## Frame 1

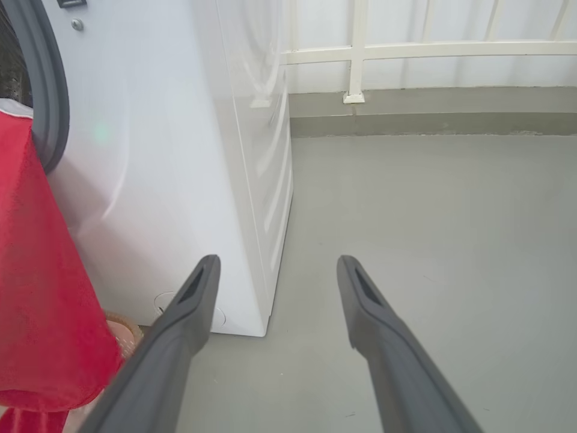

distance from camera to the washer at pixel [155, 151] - 26cm
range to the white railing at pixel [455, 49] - 98cm
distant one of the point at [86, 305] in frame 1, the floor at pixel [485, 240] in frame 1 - The floor at pixel [485, 240] in frame 1
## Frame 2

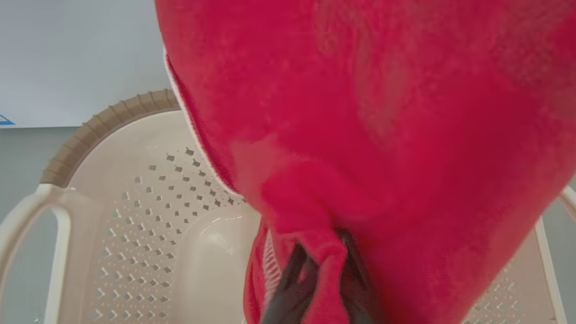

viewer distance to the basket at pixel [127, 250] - 24cm
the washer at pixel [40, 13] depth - 22cm
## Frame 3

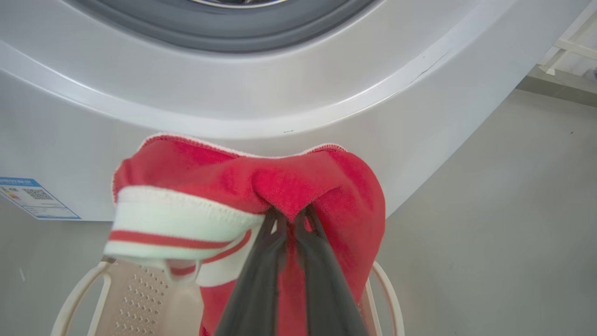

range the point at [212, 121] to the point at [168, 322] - 28cm
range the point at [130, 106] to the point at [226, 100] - 9cm
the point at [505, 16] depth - 17cm
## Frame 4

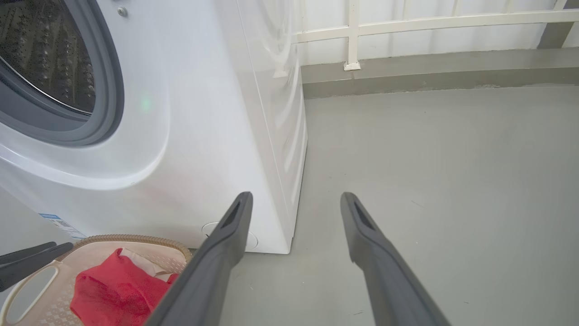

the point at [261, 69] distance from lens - 28cm
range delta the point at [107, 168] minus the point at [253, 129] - 11cm
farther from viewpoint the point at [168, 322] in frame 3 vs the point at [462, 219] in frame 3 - The point at [462, 219] in frame 3
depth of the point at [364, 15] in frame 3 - 18cm
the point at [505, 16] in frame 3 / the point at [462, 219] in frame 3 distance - 48cm
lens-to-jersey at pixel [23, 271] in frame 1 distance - 25cm
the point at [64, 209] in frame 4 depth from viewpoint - 45cm
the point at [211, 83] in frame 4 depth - 22cm
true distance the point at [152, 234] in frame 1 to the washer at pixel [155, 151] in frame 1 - 11cm
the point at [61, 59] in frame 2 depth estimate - 26cm
